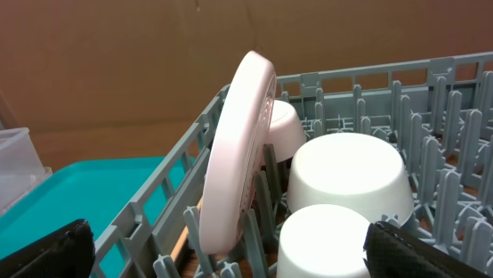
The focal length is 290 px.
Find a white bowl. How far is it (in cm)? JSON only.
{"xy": [348, 171], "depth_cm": 24.7}
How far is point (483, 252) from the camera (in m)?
0.193
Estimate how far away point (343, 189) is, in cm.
23.4
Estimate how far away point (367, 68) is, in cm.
44.7
